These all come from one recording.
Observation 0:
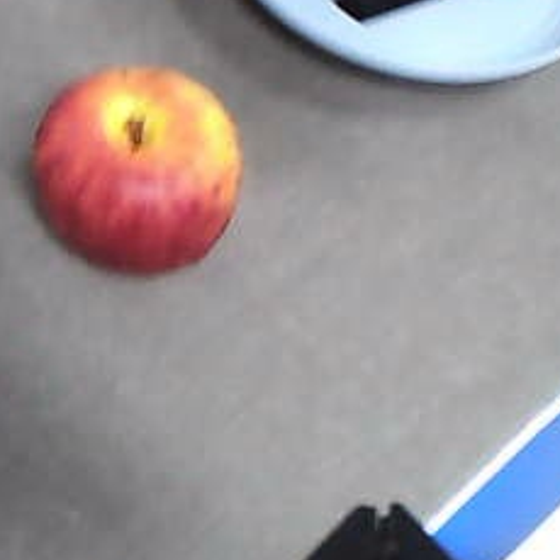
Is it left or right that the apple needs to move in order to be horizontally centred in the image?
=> right
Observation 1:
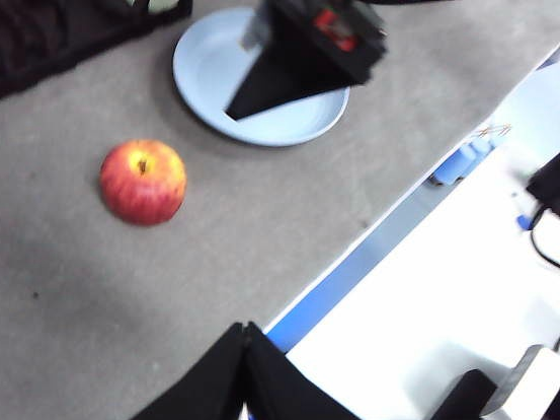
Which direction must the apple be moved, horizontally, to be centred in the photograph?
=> right
